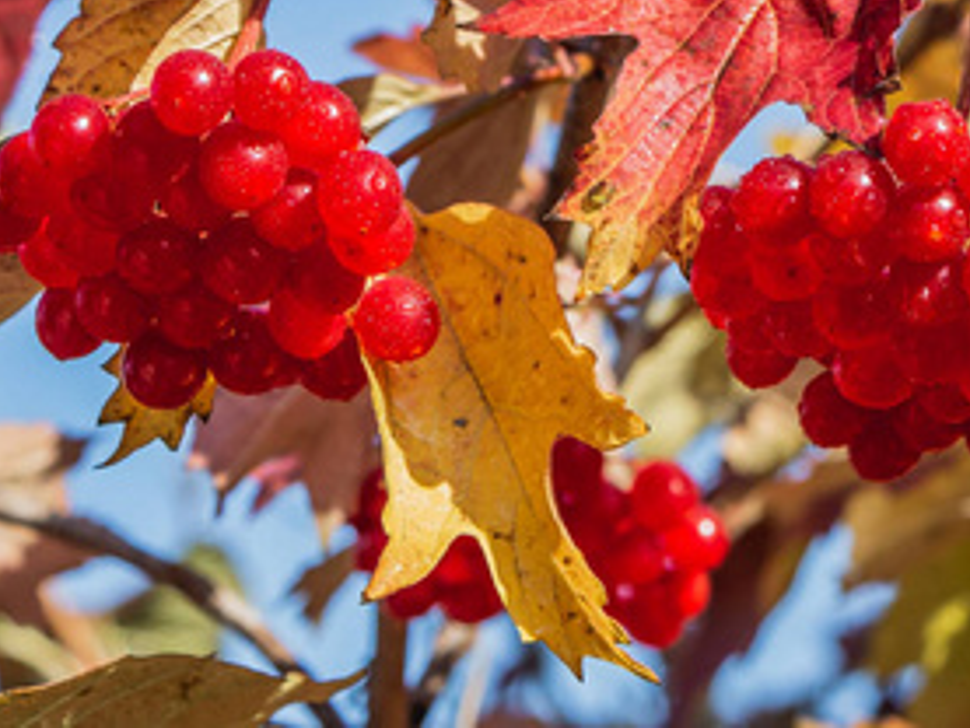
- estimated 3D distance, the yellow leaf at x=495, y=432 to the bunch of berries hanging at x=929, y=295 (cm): 5.4
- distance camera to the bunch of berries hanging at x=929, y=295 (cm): 31.4
